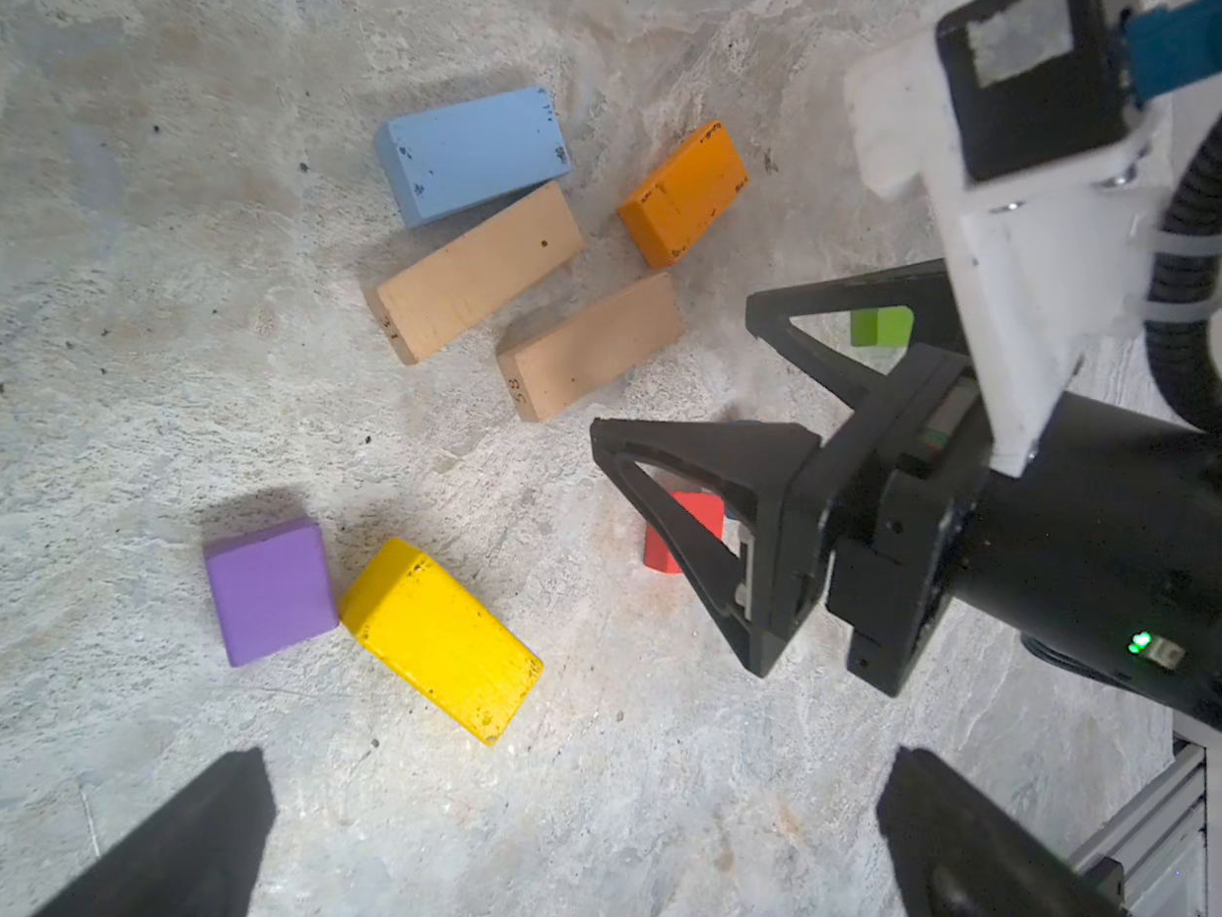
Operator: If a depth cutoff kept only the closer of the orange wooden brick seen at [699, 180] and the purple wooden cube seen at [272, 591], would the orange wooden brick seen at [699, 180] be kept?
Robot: no
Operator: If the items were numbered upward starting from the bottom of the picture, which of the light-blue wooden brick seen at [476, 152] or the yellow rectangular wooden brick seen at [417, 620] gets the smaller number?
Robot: the yellow rectangular wooden brick
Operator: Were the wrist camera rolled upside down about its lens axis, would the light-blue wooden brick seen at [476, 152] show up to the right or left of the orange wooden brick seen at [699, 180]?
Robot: right
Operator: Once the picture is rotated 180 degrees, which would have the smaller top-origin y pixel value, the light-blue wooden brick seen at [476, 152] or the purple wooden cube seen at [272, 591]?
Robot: the purple wooden cube
